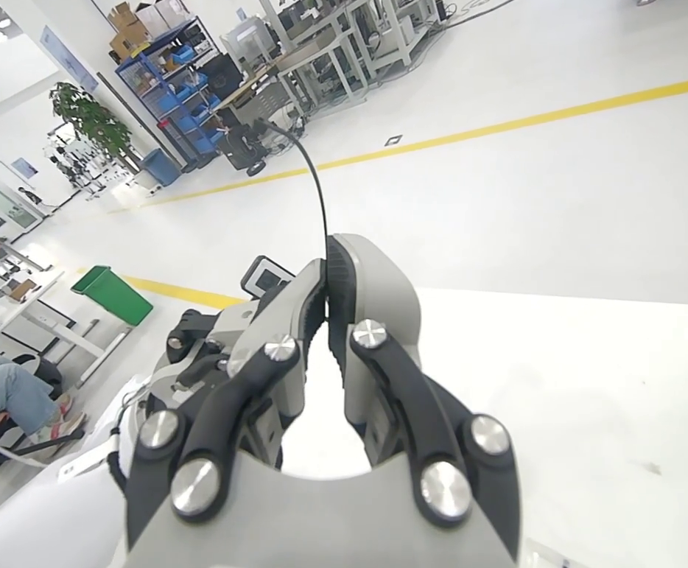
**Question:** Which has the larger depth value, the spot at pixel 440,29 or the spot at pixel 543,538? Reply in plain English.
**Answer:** It would be the spot at pixel 440,29.

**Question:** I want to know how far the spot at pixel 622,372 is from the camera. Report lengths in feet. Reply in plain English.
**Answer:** It's 1.2 feet away.

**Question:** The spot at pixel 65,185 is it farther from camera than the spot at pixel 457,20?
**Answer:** yes

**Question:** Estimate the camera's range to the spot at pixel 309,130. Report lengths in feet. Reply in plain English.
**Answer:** Maybe 12.0 feet.

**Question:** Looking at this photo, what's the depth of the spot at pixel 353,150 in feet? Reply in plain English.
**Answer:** I'd estimate 9.0 feet.

